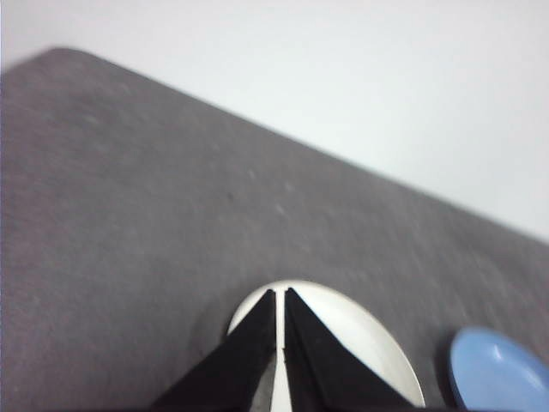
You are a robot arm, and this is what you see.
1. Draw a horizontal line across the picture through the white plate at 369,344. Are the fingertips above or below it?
above
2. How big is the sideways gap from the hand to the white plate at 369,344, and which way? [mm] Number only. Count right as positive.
+94
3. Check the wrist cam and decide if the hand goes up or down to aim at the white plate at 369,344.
down
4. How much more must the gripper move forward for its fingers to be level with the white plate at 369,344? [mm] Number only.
238
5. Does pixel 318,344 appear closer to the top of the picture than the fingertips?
no
